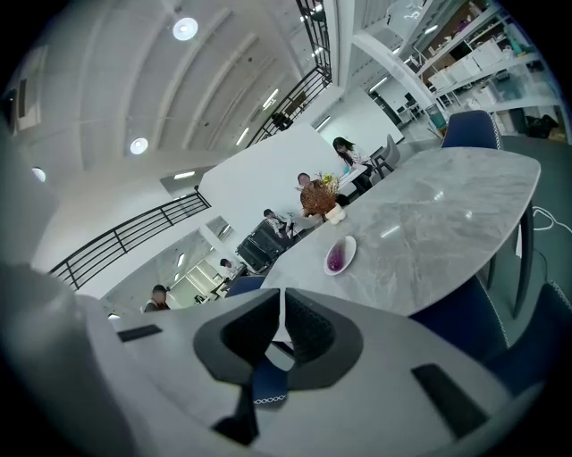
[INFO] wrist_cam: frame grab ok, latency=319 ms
Given the point at column 231, row 245 and the spot at column 336, row 260, return the one farther from the camera.
point at column 231, row 245
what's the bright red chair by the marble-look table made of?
The chairs by that table are dark blue, not red, and I can't be sure of the material.
Please give distance of the point at column 297, row 140 from the spot at column 336, row 260. [feet] Digits only.
14.4
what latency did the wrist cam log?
The wrist cam logged a latency of 319 ms.
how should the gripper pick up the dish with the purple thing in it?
gently by the rim, kept level
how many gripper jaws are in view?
two
What's the range from the camera to the point at column 297, row 140 (feet)? Digits only.
12.6
How far away from the viewer does the point at column 206, row 173 sit (feet)? Digits only.
18.5
